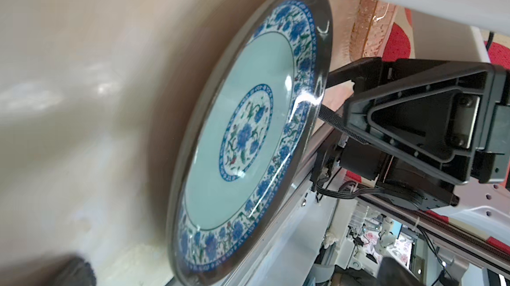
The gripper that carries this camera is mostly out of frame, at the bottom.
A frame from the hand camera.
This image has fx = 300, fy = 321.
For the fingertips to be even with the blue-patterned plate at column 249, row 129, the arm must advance 3.0 in.
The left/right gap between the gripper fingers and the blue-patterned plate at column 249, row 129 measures 0.4 in to the right.
